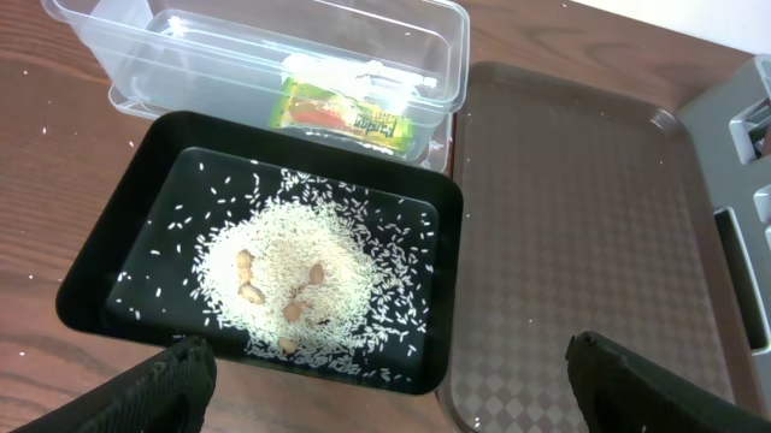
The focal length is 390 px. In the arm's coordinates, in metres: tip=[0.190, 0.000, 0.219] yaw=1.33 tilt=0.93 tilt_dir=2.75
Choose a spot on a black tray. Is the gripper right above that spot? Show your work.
Black tray: pixel (190, 138)
Spot straight below the gripper: (324, 391)
Error right in the image ≈ -0.139 m
Error up in the image ≈ 0.207 m
Image right, in the arm's axes = (cos(yaw), sin(yaw)) = (cos(1.33), sin(1.33)) = (0.238, 0.971)
Image up, in the arm's axes = (-sin(yaw), cos(yaw)) = (-0.971, 0.238)
Move = error right × image right + error up × image up = -0.139 × (0.238, 0.971) + 0.207 × (-0.971, 0.238) = (-0.234, -0.086) m
Goal = tip + move = (0.190, 0.000) + (-0.234, -0.086) = (-0.044, -0.086) m
Length of the move = √((-0.234)² + (-0.086)²) = 0.249 m
Lined up (within 0.02 m)? 0.249 ≥ 0.02, so no
